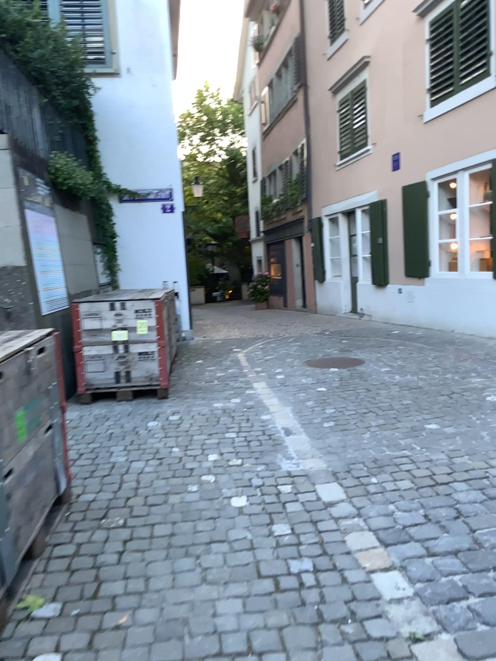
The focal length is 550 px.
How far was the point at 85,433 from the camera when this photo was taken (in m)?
4.12

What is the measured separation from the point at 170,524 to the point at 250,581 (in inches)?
24.8

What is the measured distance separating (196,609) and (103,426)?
2.48 m

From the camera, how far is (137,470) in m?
3.38

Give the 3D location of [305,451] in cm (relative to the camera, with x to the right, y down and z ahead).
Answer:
(38, 84, 359)

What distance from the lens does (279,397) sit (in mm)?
4980

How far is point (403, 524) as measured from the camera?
2559 millimetres

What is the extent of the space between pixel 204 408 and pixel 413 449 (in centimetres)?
189

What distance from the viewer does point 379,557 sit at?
7.56ft

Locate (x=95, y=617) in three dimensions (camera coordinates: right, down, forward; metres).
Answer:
(-0.56, 1.09, 2.02)

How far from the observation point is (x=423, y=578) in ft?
7.01

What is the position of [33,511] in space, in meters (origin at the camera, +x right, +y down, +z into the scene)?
(-0.96, 0.84, 2.45)

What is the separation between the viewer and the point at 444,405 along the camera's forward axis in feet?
14.1

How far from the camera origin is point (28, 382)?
2.42m

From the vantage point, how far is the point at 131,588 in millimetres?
2182

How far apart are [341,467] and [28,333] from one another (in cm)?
193

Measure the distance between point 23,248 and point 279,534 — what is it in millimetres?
3336

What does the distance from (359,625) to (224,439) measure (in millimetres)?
2063
